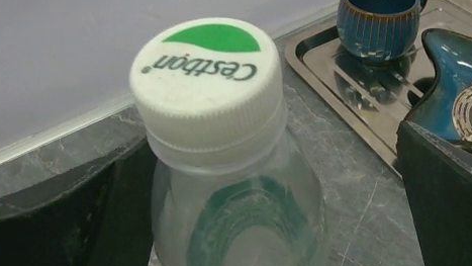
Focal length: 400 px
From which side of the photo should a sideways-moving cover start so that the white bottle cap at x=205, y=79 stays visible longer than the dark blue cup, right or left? right
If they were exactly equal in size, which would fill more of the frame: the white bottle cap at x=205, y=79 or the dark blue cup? the white bottle cap
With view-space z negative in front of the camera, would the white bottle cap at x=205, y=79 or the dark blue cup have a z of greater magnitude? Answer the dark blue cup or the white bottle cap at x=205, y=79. the dark blue cup
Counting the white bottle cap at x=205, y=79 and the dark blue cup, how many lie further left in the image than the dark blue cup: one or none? one
